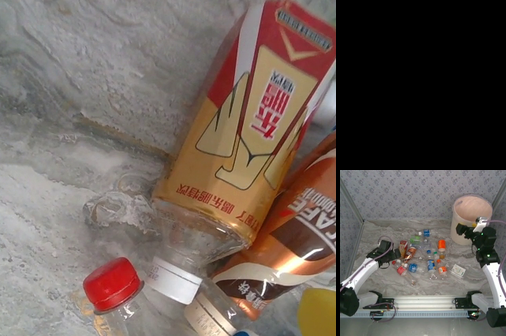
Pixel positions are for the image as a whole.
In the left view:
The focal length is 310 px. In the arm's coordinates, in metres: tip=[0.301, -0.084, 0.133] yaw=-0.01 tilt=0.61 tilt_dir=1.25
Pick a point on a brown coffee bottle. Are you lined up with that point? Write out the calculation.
Brown coffee bottle: at (327, 213)
Spot straight below the gripper: (116, 273)
Offset right in the image ~ 0.118 m
Offset up in the image ~ 0.032 m
Image right, in the arm's axes = (cos(yaw), sin(yaw)) = (cos(-0.01), sin(-0.01)) = (1.000, -0.010)
Image up, in the arm's axes = (-sin(yaw), cos(yaw)) = (0.010, 1.000)
Move = offset right * image right + offset up * image up = 0.118 * (1.000, -0.010) + 0.032 * (0.010, 1.000) = (0.118, 0.031) m
Target = tip + move = (0.301, -0.084) + (0.118, 0.031) = (0.419, -0.053) m
Length of the move = sqrt(0.118**2 + 0.031**2) = 0.122 m
Lined up (within 0.02 m)? 0.122 >= 0.02, so no
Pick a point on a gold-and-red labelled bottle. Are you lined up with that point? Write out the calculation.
Gold-and-red labelled bottle: at (252, 127)
Spot straight below the gripper: (116, 273)
Offset right in the image ~ 0.068 m
Offset up in the image ~ 0.077 m
Image right, in the arm's axes = (cos(yaw), sin(yaw)) = (cos(-0.01), sin(-0.01)) = (1.000, -0.010)
Image up, in the arm's axes = (-sin(yaw), cos(yaw)) = (0.010, 1.000)
Move = offset right * image right + offset up * image up = 0.068 * (1.000, -0.010) + 0.077 * (0.010, 1.000) = (0.069, 0.076) m
Target = tip + move = (0.301, -0.084) + (0.069, 0.076) = (0.370, -0.008) m
Length of the move = sqrt(0.069**2 + 0.076**2) = 0.103 m
Lined up (within 0.02 m)? 0.103 >= 0.02, so no
